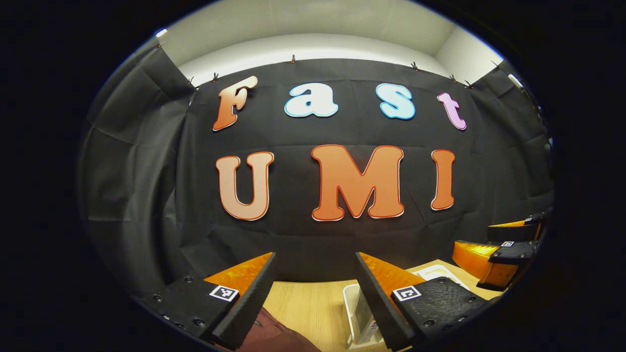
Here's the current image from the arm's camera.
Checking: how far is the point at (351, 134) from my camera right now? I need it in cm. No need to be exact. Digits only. 61
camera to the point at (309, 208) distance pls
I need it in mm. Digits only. 588
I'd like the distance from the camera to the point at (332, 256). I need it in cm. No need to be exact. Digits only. 59
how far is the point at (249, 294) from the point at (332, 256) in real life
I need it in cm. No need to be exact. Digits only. 61
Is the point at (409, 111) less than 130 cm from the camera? yes
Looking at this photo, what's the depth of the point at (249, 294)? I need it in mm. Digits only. 66
